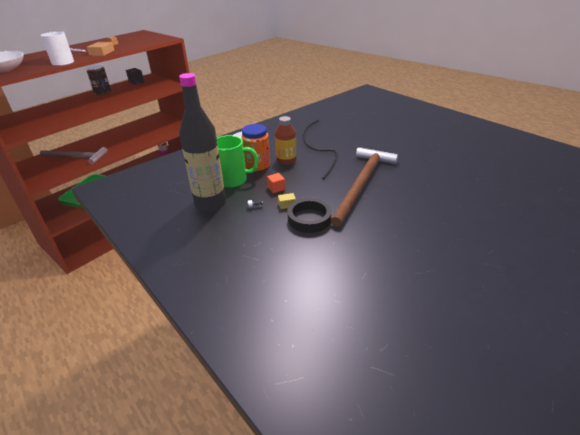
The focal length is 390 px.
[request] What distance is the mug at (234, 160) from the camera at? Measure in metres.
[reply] 0.964
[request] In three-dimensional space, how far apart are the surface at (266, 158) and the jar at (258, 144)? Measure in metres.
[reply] 0.052
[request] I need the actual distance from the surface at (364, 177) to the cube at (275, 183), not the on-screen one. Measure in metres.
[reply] 0.222
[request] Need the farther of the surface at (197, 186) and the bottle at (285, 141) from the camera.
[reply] bottle at (285, 141)
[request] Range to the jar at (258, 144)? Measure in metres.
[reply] 1.012
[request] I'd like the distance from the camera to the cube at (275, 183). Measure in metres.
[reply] 0.960
